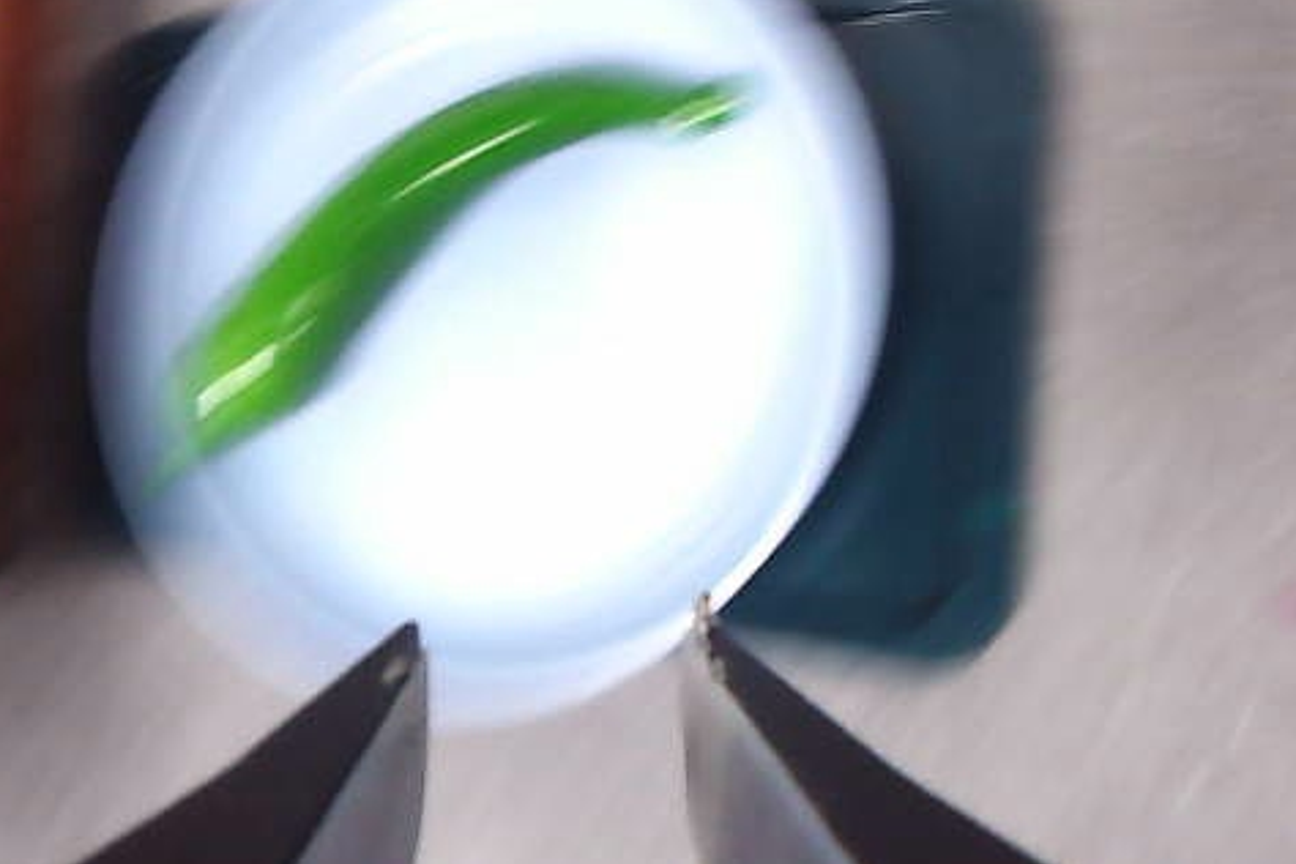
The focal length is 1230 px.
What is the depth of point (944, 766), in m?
0.270
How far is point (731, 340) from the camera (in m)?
0.289
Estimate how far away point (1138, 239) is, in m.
0.262
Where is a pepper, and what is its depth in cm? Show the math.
Location: (272, 345)
Edges: (176, 386), (644, 74)
Size in pixels = √((644 − 176)² + (386 − 74)²) = 562 px
Actual size ≈ 14.7 cm
Depth = focal length × actual size / size in pixels = 1230 × 14.7 / 562 = 32.2 cm
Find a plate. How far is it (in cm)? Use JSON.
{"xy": [600, 400], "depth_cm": 30.3}
